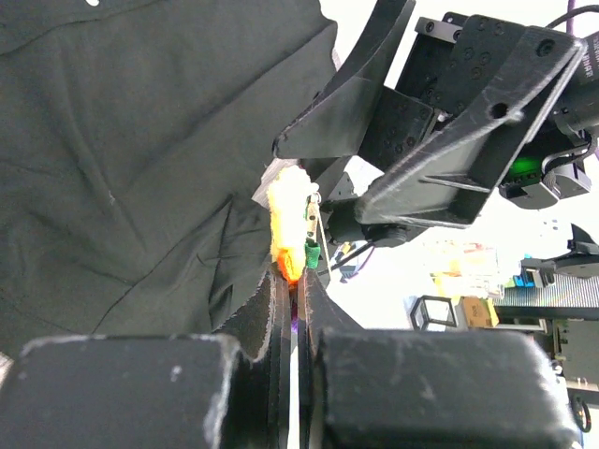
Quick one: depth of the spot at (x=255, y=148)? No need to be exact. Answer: 17 inches.
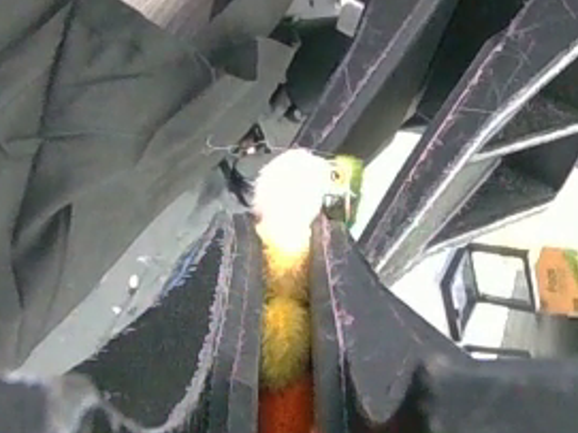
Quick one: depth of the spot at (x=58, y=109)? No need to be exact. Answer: 14 inches.
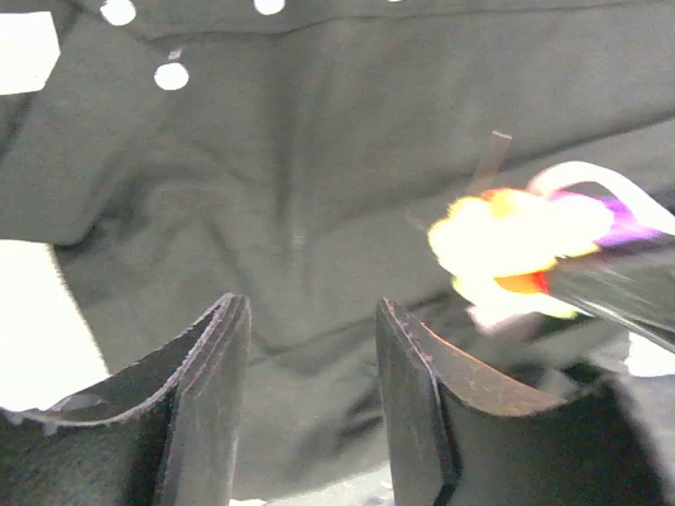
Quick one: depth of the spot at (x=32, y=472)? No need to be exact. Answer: 2 inches.
